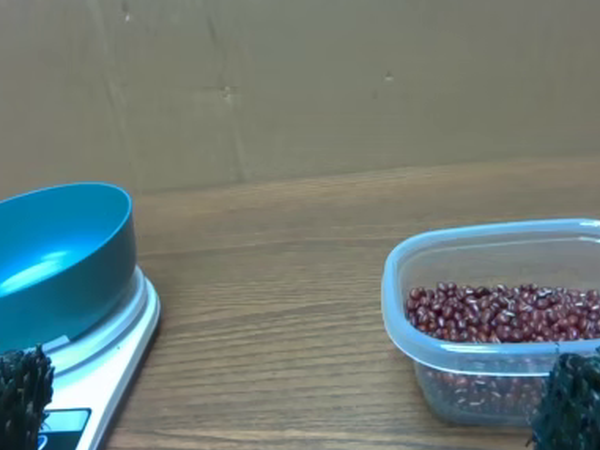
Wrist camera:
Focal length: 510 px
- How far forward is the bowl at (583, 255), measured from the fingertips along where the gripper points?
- 0.209 meters ahead.
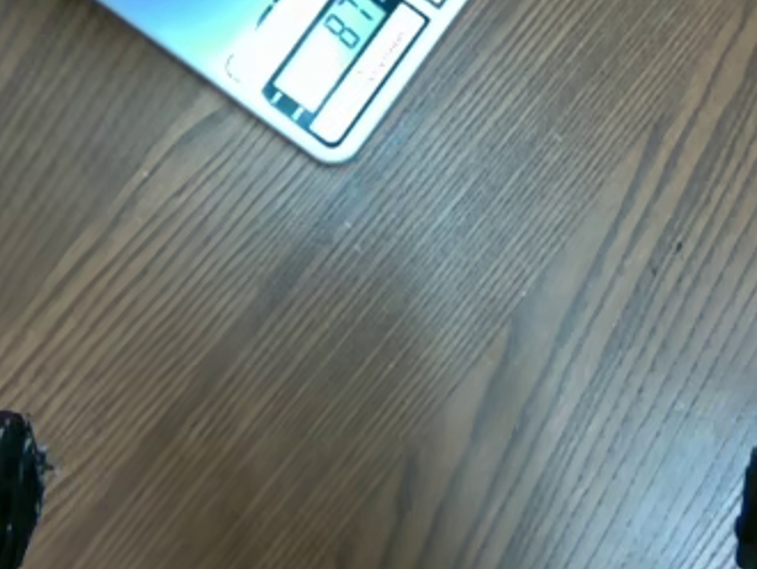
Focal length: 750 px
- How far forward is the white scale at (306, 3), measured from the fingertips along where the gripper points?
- 0.232 meters ahead.
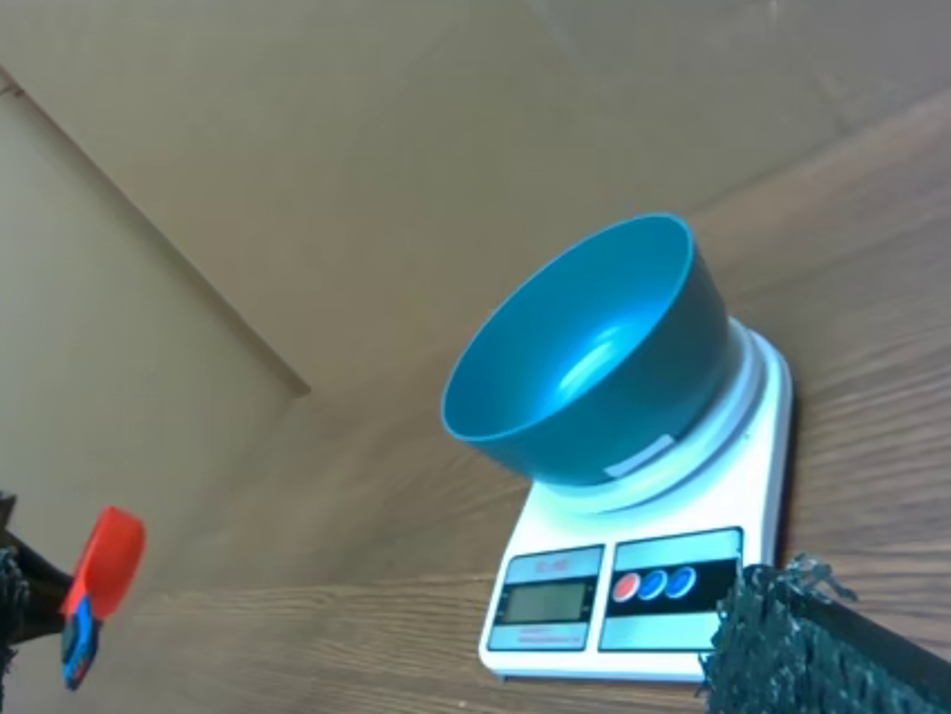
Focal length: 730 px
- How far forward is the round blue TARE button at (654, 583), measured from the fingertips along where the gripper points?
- 0.179 meters ahead.
